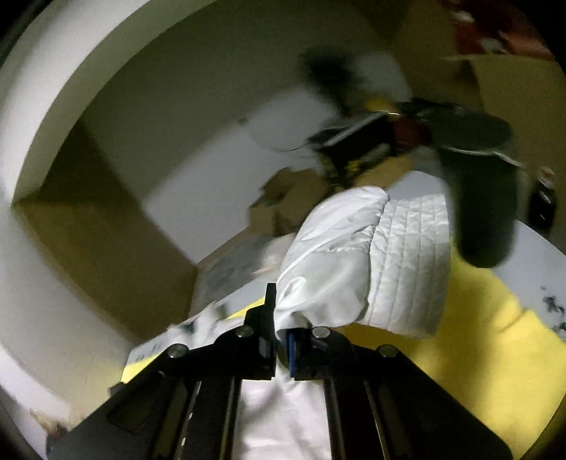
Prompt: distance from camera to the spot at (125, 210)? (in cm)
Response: ~137.7 cm

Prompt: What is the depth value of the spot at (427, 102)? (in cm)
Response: ~137.0 cm

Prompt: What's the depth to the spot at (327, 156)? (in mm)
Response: ~1386 mm

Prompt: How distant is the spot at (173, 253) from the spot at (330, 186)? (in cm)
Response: ~141.7 cm

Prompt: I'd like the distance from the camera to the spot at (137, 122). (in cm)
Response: ~135.6 cm

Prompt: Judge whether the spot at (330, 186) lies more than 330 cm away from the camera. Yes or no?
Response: no

